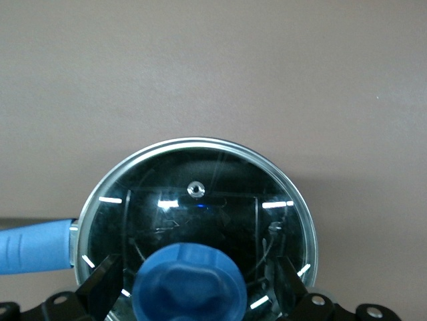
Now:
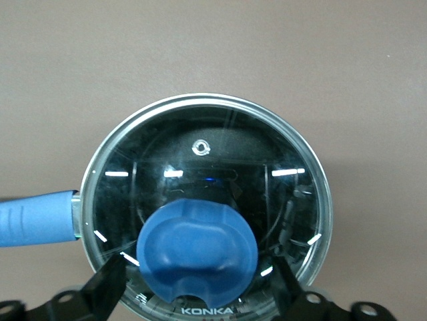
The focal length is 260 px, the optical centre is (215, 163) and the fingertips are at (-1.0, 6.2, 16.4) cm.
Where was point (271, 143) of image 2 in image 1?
[263, 179]
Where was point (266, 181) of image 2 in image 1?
[256, 211]
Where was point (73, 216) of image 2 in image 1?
[70, 244]
